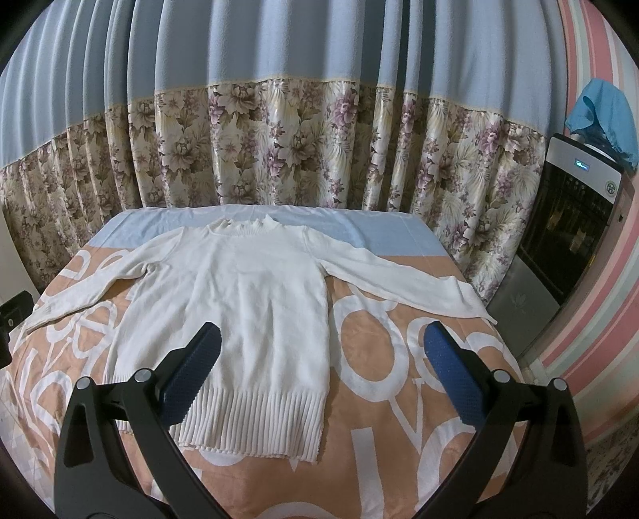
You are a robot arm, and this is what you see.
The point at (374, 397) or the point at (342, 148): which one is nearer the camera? The point at (374, 397)
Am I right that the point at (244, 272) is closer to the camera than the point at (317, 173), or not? Yes
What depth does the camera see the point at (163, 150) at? 708 mm
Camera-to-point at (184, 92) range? 655 mm
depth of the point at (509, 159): 626 mm
